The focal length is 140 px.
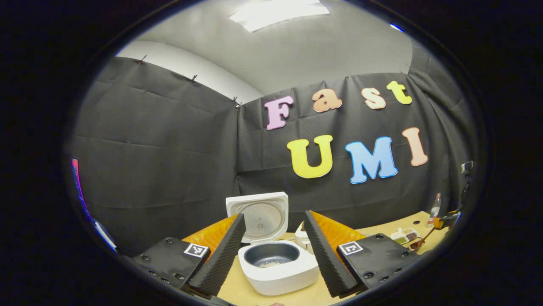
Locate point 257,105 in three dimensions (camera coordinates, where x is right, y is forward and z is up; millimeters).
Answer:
(-151, 1369, 597)

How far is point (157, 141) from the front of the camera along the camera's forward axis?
63.0 cm

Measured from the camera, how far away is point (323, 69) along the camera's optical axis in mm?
2031

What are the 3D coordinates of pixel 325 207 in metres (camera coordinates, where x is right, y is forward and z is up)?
(0.373, 0.821, -0.413)

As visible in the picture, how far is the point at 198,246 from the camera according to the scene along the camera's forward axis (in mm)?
63

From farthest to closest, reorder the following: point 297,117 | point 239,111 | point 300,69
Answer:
1. point 300,69
2. point 239,111
3. point 297,117

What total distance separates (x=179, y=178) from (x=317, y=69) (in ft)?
9.532

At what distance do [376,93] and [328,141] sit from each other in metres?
0.652

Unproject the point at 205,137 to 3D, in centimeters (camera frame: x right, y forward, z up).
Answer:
(-55.2, 103.5, 16.6)

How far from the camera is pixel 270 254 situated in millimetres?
452

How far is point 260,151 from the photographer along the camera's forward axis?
1190 mm

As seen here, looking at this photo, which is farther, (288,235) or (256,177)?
(256,177)

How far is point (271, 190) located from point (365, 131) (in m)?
0.876

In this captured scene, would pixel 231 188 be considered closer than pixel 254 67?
Yes

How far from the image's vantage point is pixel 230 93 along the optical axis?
220.3 cm

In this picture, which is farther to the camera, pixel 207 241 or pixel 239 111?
pixel 239 111

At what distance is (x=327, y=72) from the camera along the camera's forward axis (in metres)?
2.105

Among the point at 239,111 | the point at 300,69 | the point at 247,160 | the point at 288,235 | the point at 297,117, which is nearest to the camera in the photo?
the point at 288,235

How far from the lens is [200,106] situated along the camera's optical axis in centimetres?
101.9

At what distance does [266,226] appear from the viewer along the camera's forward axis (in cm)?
51.6

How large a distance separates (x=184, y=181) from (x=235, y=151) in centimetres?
65.8

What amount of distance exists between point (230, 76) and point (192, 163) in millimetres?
2417

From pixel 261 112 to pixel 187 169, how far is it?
924mm
